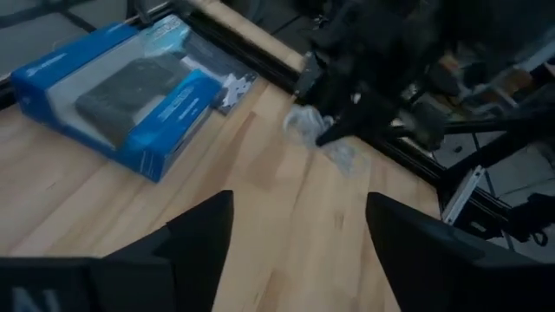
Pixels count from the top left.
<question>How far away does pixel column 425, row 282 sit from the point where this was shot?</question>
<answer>72 mm</answer>
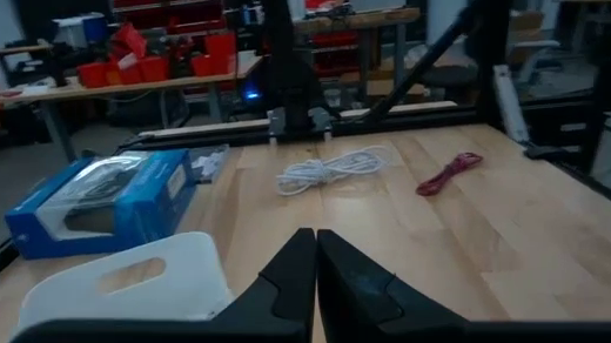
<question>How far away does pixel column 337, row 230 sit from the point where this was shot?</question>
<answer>453 mm</answer>
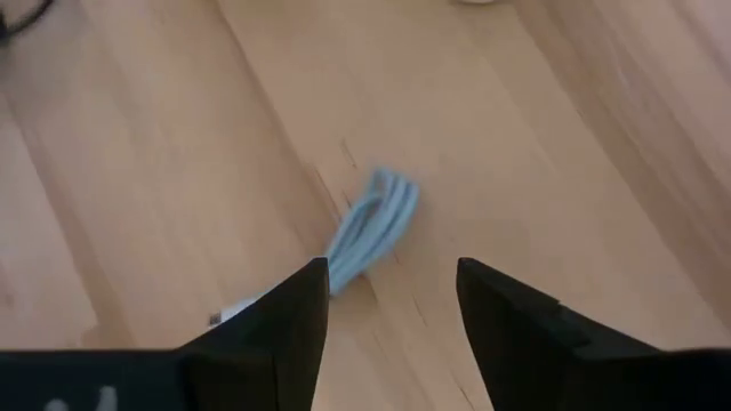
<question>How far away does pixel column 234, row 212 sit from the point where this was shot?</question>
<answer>177 mm</answer>
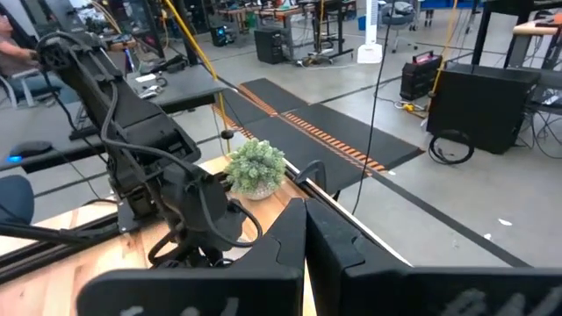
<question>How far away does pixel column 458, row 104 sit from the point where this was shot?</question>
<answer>2108 mm</answer>
